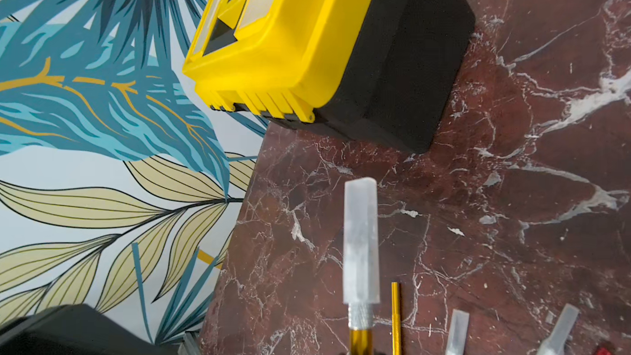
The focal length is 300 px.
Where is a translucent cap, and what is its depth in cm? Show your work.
Pixel: (359, 205)
Opposite edges: (358, 179), (361, 303)
Span in the image = √((361 − 358)² + (303 − 179)²) = 124 px
Real span ≈ 3.8 cm
Depth = focal length × real span ÷ span in the image = 300 × 3.8 ÷ 124 = 9.2 cm
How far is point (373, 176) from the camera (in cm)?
35.0
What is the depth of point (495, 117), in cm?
26.1
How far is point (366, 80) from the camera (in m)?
0.21
